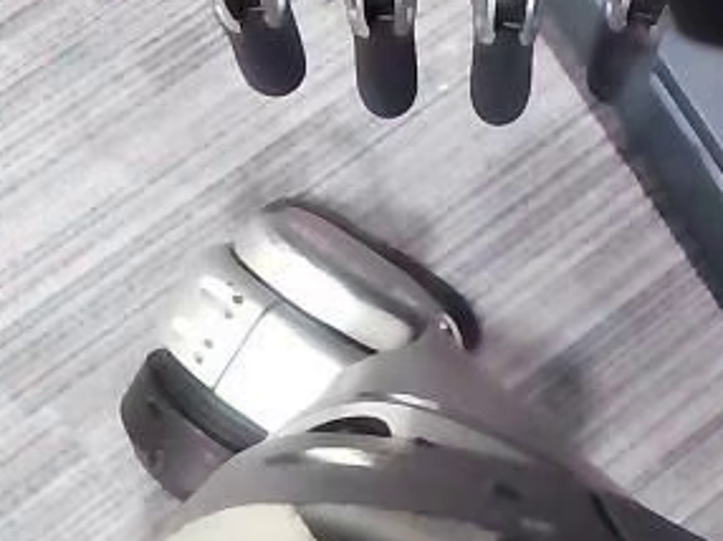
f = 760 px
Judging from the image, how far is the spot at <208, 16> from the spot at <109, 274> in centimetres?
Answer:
19.3 centimeters
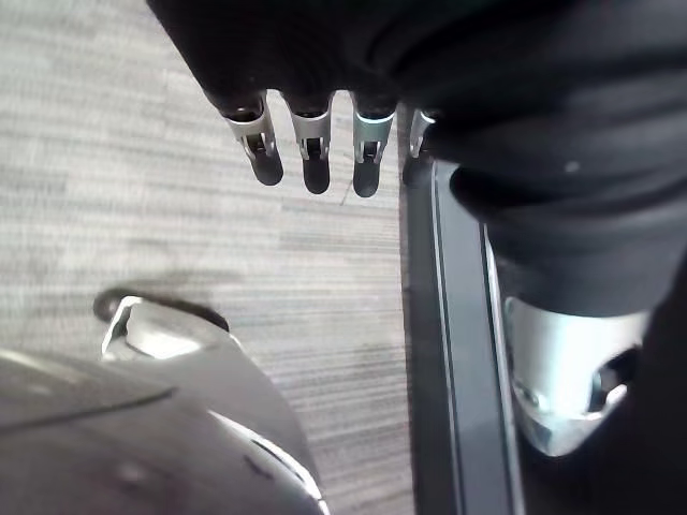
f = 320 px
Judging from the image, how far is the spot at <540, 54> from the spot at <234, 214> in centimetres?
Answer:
51.4 centimeters
